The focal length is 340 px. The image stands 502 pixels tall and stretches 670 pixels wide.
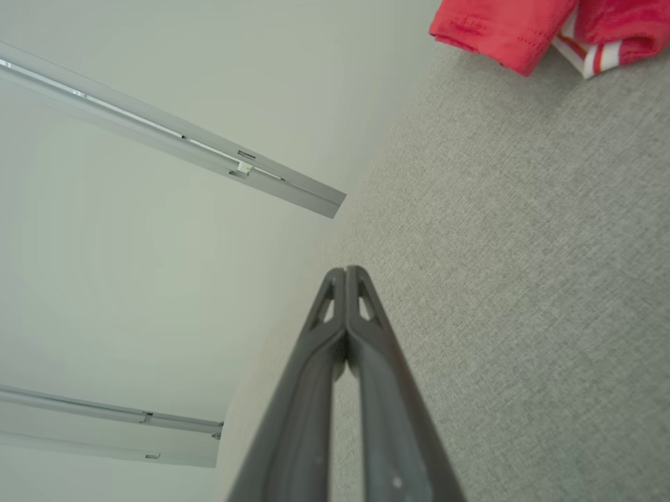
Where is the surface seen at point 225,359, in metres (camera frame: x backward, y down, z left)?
(-1.063, 0.336, 0.340)

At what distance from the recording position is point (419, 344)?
0.213 metres

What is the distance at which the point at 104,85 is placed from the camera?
60.1cm

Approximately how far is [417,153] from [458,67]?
79mm

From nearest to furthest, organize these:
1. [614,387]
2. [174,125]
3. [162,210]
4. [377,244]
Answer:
[614,387] < [377,244] < [174,125] < [162,210]

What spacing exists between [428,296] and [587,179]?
106 mm

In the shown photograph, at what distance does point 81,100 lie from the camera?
60.6 centimetres

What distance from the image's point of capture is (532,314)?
0.156 m

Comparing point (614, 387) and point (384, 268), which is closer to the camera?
point (614, 387)

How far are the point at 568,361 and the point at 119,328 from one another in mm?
1076

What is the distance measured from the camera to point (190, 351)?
3.374 feet

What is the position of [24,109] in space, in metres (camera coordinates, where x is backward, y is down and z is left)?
(-0.608, -0.263, 0.573)

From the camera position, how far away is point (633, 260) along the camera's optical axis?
127mm

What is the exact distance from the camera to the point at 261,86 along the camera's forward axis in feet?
2.071

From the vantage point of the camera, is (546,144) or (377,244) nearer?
(546,144)

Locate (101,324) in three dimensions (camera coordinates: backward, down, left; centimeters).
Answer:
(-93.0, 20.2, 64.0)

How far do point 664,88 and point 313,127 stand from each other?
60.4 cm

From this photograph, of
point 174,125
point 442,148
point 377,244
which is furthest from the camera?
point 174,125

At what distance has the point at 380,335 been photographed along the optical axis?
0.078 metres

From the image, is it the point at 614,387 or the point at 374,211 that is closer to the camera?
the point at 614,387

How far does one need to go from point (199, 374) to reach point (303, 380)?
1174 mm

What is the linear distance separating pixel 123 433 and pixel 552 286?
1.479 metres

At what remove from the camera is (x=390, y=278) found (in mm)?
263
